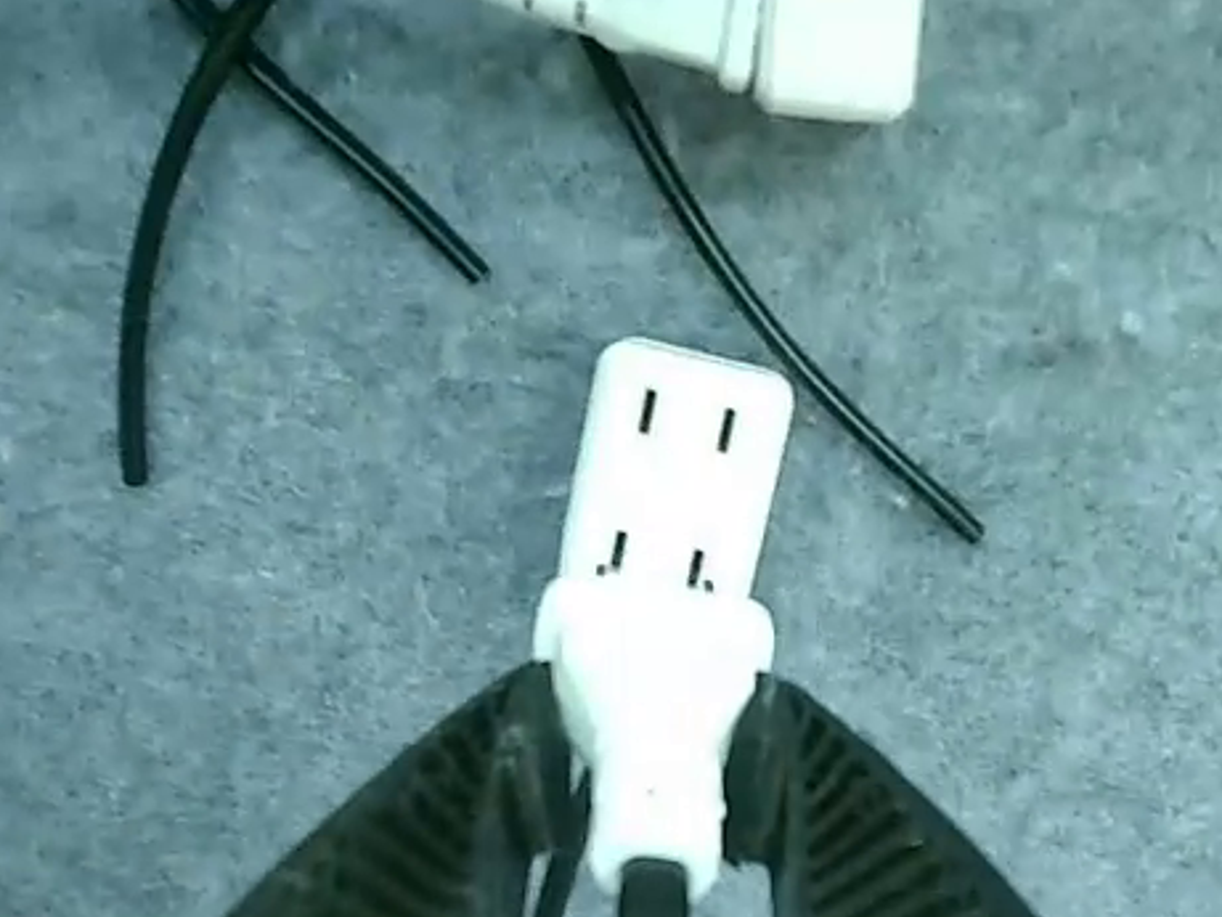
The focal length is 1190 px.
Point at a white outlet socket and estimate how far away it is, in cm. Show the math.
Position in the image: (682, 473)
Edges: (580, 451), (775, 490)
Span in the image = √((775 − 580)² + (490 − 451)²) = 199 px
Real span ≈ 2.9 cm
Depth = focal length × real span ÷ span in the image = 1190 × 2.9 ÷ 199 = 17.3 cm
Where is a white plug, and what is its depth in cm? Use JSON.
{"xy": [656, 663], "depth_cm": 12.4}
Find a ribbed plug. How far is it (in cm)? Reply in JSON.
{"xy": [624, 14], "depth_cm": 15.9}
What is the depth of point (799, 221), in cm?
18.6
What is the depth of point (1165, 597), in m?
0.196
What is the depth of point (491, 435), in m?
0.197
